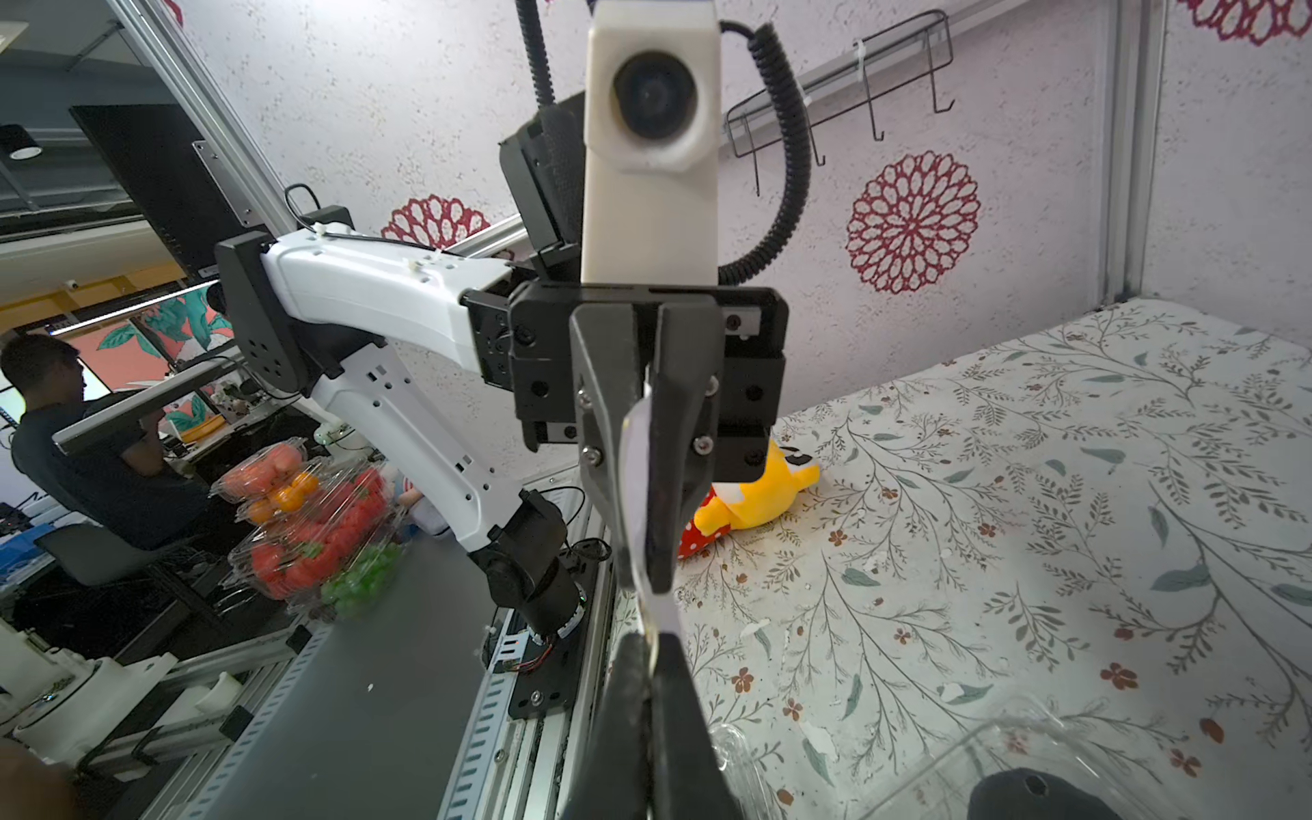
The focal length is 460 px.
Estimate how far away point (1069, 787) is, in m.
0.225
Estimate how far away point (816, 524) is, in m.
0.494
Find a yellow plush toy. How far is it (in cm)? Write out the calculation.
Pixel: (740, 505)
Edge pixels: (700, 534), (806, 455)
Size in pixels = sqrt((806 - 700)^2 + (534 - 455)^2) = 132 px
Real size ≈ 13.7 cm
Depth = focal length * real size / size in pixels = 460 * 13.7 / 132 = 47.7 cm
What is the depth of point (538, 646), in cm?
49.4
